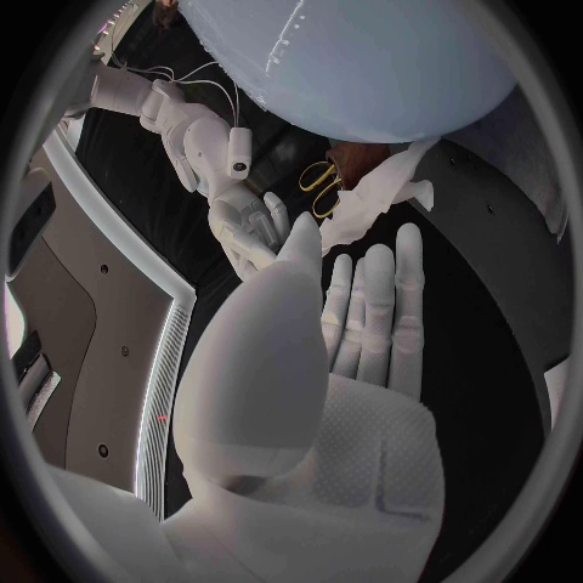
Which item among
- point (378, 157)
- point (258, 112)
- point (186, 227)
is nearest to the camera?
point (378, 157)

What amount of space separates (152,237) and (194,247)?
394mm

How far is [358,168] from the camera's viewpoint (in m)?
0.25

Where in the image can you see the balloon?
(354, 55)

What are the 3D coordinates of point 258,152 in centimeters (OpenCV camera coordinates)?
(-23.1, -76.8, 93.3)

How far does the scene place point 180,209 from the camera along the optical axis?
3.182 feet

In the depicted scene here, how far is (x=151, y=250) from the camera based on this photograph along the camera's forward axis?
3.550ft

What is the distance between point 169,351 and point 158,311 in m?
0.28

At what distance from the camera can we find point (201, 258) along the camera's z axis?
51.83 inches

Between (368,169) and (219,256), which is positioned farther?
(219,256)

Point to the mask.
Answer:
[377,201]

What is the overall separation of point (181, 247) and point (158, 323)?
0.55m

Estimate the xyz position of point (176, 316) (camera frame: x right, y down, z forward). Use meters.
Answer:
(-1.042, 0.151, 1.263)

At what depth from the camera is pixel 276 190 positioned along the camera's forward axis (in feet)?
3.58

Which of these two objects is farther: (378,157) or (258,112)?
(258,112)

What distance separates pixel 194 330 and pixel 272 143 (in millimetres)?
1292

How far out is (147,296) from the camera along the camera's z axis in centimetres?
103.3

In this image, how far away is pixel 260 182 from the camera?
1.09m

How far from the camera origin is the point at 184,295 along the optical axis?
4.469 feet
